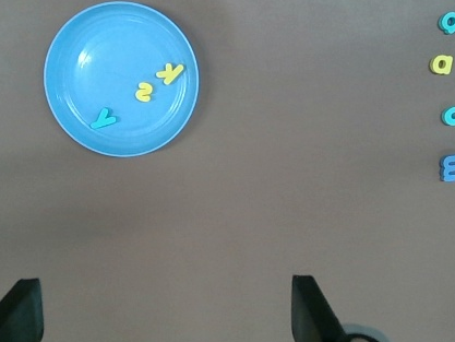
I need to move sideways to line up with the blue plate at pixel x=120, y=68, and the move is 89 millimeters left.
In the camera picture, the vertical way to aim at the blue plate at pixel x=120, y=68 is up.
